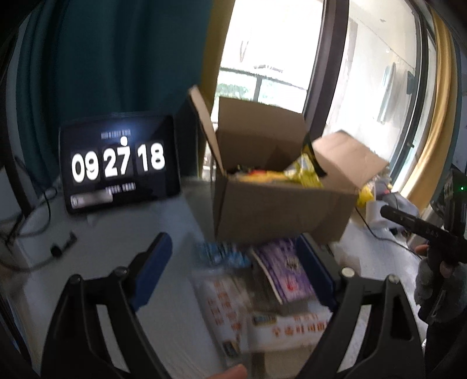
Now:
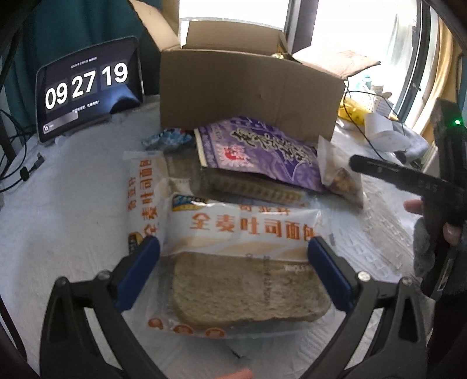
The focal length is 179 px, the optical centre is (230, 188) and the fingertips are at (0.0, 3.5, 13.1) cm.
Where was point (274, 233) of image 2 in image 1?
[311, 330]
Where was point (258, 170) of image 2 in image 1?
[305, 294]
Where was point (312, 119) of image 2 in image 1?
[331, 227]
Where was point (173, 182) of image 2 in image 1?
[246, 303]
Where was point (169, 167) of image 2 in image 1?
[238, 288]
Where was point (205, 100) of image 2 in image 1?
[259, 225]
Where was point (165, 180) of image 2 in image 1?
[241, 302]
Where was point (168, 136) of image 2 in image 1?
[229, 256]
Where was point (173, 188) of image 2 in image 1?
[248, 308]
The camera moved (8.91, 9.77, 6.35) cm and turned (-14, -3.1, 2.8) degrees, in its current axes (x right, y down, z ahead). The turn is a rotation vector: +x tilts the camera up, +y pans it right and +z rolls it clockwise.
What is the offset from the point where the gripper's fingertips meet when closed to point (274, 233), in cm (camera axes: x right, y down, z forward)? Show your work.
In image 1: (311, 330)
Lens distortion: too large to triangulate
Estimated depth ≈ 11.5 cm
Right of the camera = (x - centre x) · depth / focal length = (274 - 230) · 11.5 / 179 = 2.8 cm
Down from the camera = (y - centre y) · depth / focal length = (233 - 188) · 11.5 / 179 = 2.9 cm
Offset = (right, down, depth) - fingertips = (2.8, 2.9, 11.5) - (0.0, 3.5, 13.1) = (2.8, -0.6, -1.6) cm
If I closed now, would that point be between the fingertips? maybe
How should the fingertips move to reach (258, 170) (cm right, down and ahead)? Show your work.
In image 1: (305, 294)
Lens distortion: too large to triangulate
Estimated depth ≈ 14.4 cm
Right of the camera = (x - centre x) · depth / focal length = (258 - 230) · 14.4 / 179 = 2.3 cm
Down from the camera = (y - centre y) · depth / focal length = (170 - 188) · 14.4 / 179 = -1.4 cm
Offset = (right, down, depth) - fingertips = (2.3, -1.4, 14.4) - (0.0, 3.5, 13.1) = (2.3, -4.9, 1.3) cm
If I closed now, would that point be between the fingertips? no
